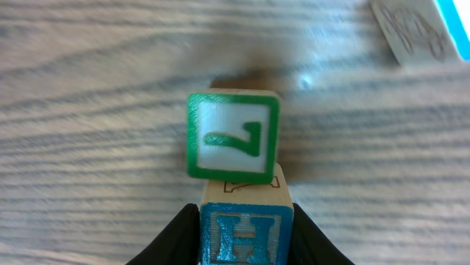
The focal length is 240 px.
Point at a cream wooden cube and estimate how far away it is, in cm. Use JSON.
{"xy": [247, 210], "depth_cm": 7.2}
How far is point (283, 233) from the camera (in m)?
0.073
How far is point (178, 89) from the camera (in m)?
0.107
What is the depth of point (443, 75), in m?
0.094
